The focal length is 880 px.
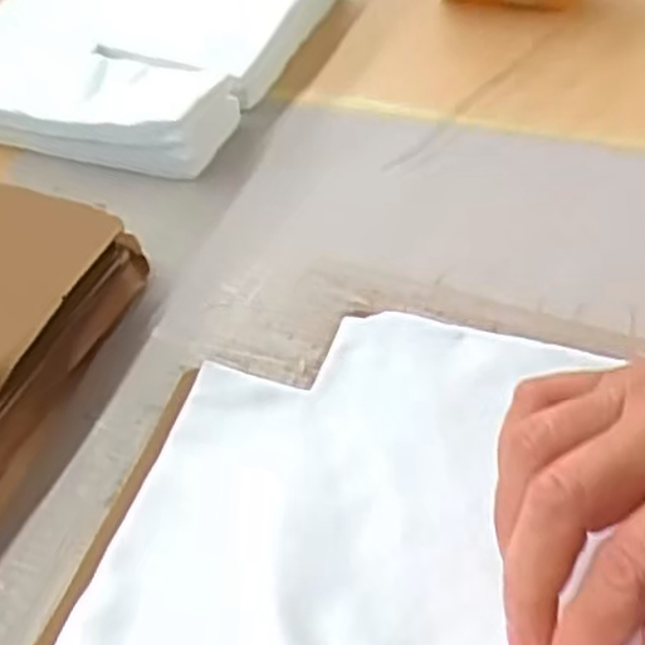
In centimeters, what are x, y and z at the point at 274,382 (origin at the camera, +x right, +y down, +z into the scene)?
(-2.0, 2.5, 35.9)

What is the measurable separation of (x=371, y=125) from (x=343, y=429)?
0.681 feet

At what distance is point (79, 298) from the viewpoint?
358mm

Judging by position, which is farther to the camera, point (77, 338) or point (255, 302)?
point (255, 302)

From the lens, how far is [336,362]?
1.185ft

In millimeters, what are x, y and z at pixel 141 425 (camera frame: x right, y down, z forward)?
(-72, 41, 346)

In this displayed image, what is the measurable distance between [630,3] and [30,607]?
19.86 inches

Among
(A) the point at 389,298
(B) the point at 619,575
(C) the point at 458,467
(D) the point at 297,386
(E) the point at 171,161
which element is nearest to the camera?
(B) the point at 619,575

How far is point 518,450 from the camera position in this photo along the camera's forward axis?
0.847 ft

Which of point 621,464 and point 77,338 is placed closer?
point 621,464

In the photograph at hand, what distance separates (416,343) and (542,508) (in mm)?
136

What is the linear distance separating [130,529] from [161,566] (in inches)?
0.84

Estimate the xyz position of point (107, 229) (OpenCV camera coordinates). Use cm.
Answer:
(-9.6, -4.1, 38.7)

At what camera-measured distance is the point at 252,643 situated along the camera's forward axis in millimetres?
279

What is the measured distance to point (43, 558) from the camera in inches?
12.02

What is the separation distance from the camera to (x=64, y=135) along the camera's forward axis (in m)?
0.457

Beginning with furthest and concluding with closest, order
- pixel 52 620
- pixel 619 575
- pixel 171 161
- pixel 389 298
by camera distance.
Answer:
pixel 171 161, pixel 389 298, pixel 52 620, pixel 619 575

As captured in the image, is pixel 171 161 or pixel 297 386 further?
pixel 171 161

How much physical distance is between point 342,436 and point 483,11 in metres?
0.356

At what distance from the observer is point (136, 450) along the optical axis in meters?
0.339

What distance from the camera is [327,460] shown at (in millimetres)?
328

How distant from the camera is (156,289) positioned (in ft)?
1.310

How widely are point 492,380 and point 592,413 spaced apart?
0.093 meters
